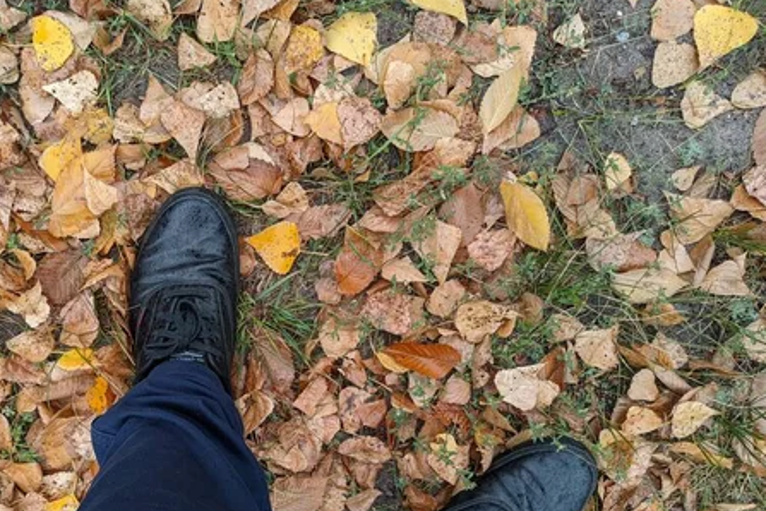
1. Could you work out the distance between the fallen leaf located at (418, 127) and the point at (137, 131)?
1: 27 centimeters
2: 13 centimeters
1
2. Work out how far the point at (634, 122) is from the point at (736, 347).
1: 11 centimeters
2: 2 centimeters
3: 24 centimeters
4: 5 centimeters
3
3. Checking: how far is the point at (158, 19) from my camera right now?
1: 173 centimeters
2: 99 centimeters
2
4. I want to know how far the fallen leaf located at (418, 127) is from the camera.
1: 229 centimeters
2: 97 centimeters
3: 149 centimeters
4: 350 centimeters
2
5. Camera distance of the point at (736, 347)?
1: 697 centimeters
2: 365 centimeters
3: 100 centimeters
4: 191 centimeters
3
